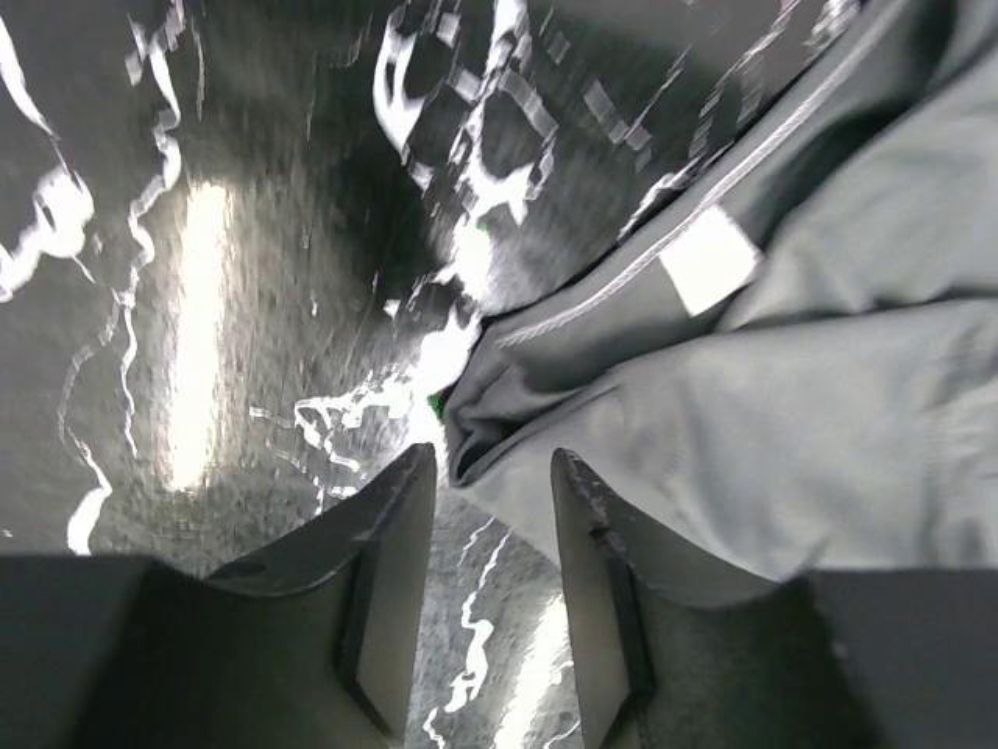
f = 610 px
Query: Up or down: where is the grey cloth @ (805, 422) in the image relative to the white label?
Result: down
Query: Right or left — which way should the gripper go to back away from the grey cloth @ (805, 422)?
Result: left
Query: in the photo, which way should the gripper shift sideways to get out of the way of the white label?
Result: left
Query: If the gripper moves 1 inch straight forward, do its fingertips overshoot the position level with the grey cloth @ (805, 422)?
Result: No
